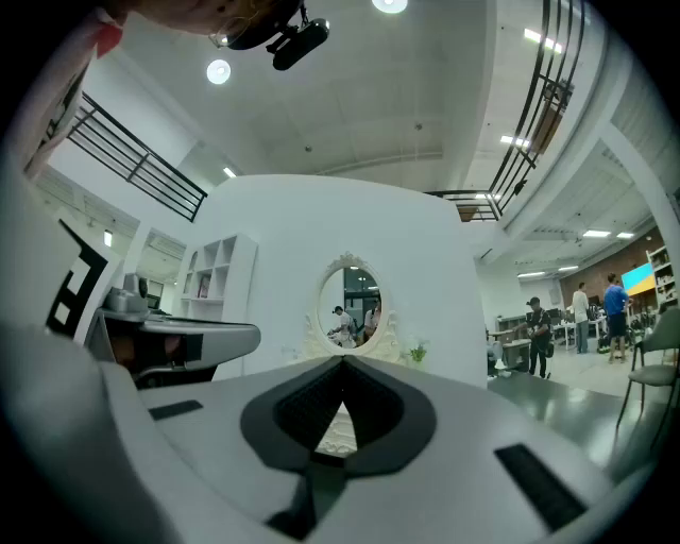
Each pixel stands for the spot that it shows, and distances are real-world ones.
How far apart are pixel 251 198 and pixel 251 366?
2.05 meters

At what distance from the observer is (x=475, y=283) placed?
91.8 cm

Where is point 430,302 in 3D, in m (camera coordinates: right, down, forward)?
(0.572, 0.182, 0.962)

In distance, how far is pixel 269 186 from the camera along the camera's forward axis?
189.5cm

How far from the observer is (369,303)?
1.08 m

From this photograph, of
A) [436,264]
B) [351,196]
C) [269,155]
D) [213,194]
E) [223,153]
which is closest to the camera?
[436,264]

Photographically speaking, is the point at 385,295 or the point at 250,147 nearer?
the point at 385,295

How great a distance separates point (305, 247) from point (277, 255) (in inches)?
11.60

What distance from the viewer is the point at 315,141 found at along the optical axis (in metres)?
3.92

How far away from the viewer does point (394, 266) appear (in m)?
1.10

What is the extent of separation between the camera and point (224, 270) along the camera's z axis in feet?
4.38

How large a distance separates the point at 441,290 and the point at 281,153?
18.817ft

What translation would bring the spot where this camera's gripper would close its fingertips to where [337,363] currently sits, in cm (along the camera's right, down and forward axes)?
(0.3, 0.5, -1.1)

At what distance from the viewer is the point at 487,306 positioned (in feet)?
10.19

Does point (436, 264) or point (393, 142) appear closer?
point (436, 264)

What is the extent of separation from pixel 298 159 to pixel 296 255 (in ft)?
15.60

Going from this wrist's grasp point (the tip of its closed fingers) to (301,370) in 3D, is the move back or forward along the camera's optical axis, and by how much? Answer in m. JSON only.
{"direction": "back", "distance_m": 0.026}

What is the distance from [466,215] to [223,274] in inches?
170.47

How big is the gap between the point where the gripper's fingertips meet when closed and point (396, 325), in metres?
0.97

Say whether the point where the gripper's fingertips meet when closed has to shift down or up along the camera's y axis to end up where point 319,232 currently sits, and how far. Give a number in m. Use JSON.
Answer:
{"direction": "up", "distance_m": 0.425}

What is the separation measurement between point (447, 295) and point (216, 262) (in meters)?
2.02

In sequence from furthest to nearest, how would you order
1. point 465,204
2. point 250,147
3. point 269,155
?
point 269,155 > point 250,147 > point 465,204

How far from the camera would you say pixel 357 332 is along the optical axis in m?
1.04

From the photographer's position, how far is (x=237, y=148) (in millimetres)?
3451

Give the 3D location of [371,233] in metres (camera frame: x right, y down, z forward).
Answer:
(0.225, -0.324, 1.235)

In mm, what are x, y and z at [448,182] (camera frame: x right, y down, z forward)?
(3528, -3067, 4346)
